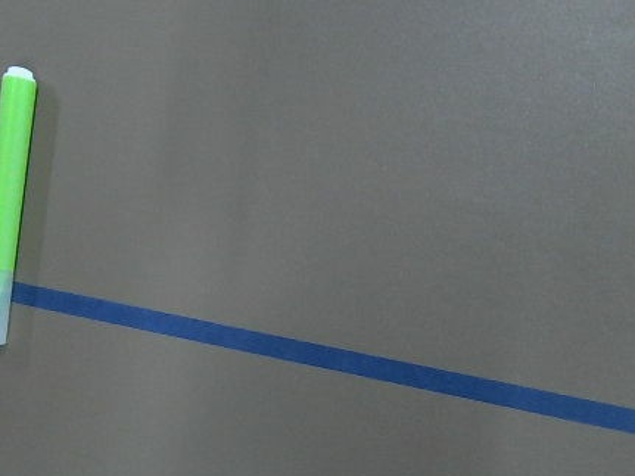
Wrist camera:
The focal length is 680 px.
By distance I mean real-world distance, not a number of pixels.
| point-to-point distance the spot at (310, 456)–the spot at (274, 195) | 4.7 in |
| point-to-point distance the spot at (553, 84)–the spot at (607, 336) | 4.4 in |
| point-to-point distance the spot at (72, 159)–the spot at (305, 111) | 4.6 in |
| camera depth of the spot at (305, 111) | 12.5 in |
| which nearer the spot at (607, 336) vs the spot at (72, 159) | The spot at (607, 336) |
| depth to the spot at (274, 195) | 12.5 in |
